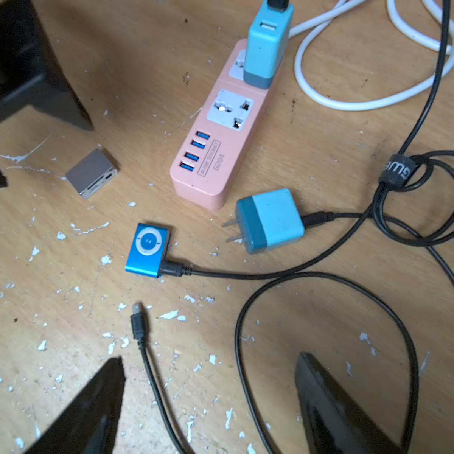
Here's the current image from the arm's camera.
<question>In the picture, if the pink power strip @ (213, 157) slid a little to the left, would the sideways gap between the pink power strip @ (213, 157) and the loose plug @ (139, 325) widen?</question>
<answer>no</answer>
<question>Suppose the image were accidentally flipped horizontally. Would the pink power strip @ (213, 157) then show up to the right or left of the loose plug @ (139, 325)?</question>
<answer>left</answer>
